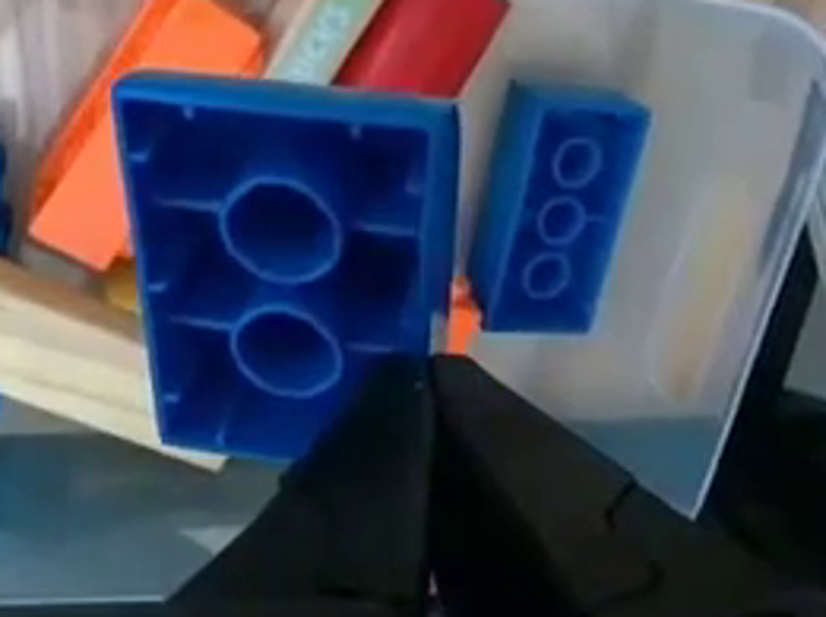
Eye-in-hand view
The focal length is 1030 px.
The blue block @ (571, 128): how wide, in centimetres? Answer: 3.6
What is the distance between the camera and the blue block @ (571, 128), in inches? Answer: 10.3
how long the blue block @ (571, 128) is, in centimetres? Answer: 6.5
